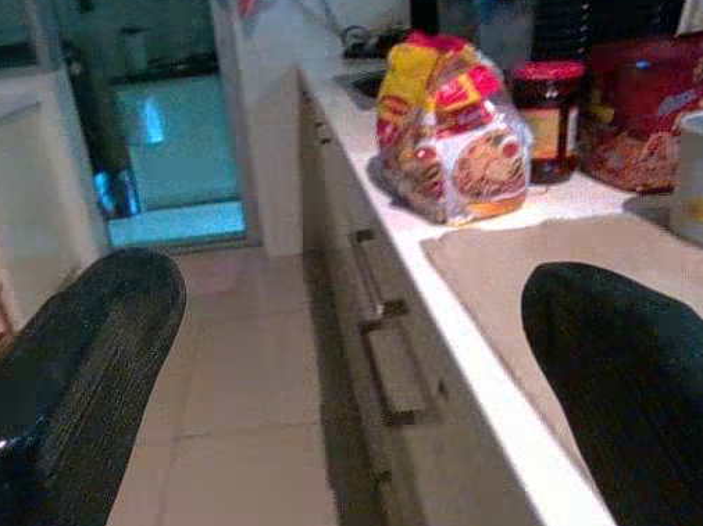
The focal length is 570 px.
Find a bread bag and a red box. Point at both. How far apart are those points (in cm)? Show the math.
Bread bag: pixel (457, 133), depth ≈ 46.5 cm
Red box: pixel (650, 102), depth ≈ 47.2 cm
Gap across the image ≈ 16.8 cm
Depth gap = 47.2 - 46.5 = 0.7 cm
Total distance = √(gap across the image² + depth gap²) = √(16.8² + 0.7²) = 16.8 cm
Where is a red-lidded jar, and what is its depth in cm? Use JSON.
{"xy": [546, 113], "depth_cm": 51.4}
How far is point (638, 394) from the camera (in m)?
0.070
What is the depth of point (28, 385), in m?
0.062
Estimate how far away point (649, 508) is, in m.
0.069
